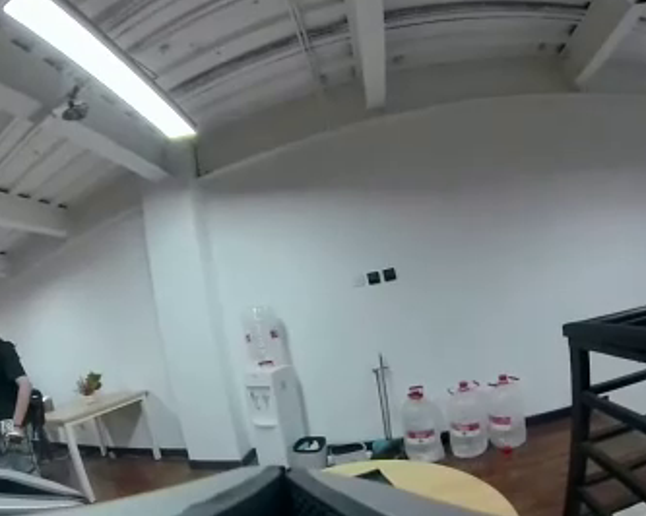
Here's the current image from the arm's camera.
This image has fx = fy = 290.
- What's the depth of the table at (454, 483) in this frame? Answer in a sentence.
- The estimated depth of the table at (454, 483) from the camera is 0.5 metres.
- Please report the distance between the lens and the spot at (109, 134). Answer in a sentence.
- The depth of the spot at (109, 134) is 1.7 metres.
- Tell me the distance between the camera and the spot at (309, 301). Answer in a sentence.
- Measured from the camera, the spot at (309, 301) is 2.1 metres away.
- which one closer to camera, the spot at (224, 348) or the spot at (121, 249)? Answer in a sentence.
- Of the spot at (224, 348) and the spot at (121, 249), nearest the camera position is the spot at (224, 348).
- Find the distance between the spot at (181, 177) and the camera. Answer in a sentence.
- In this image, the depth of the spot at (181, 177) is roughly 2.3 metres.
